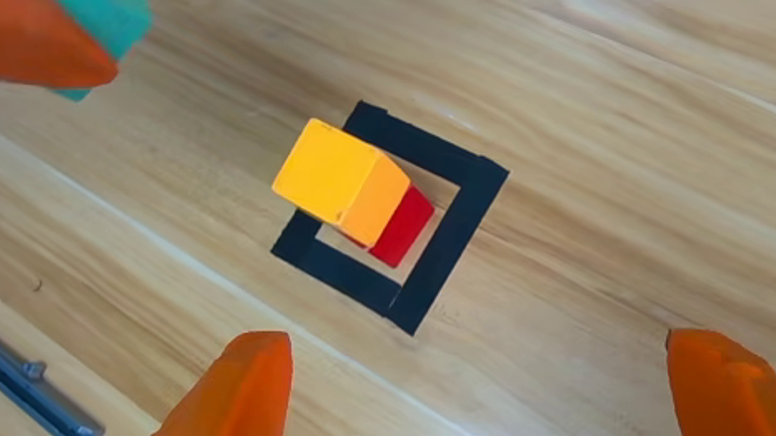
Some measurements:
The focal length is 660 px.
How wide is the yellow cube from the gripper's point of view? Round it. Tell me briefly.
I'd put it at 4 cm.

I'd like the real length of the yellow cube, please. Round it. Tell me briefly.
close to 5 cm

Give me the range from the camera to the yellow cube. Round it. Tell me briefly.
Estimated at 28 cm.

